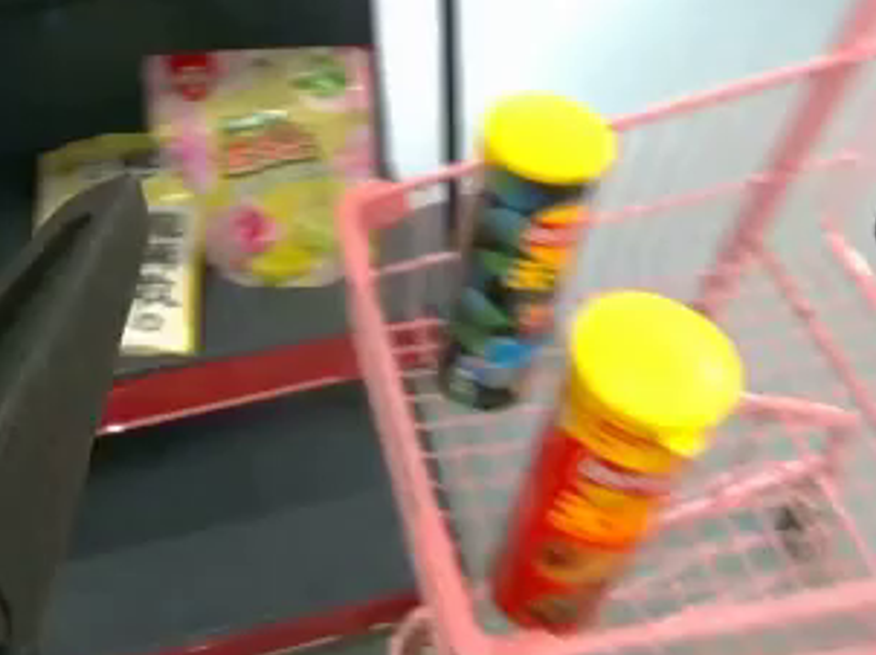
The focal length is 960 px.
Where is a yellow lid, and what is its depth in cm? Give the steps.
Position in the image: (549, 140)
Endpoints: (484, 129), (613, 150)
Apparent size = √((613 - 484)² + (150 - 129)²) = 131 px
Physical size ≈ 6.7 cm
Depth = focal length · physical size / apparent size = 960 · 6.7 / 131 = 49.1 cm
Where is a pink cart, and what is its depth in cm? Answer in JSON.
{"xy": [828, 560], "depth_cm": 113.8}
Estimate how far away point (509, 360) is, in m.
0.580
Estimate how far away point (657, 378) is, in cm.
36.8
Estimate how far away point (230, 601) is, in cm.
103.0
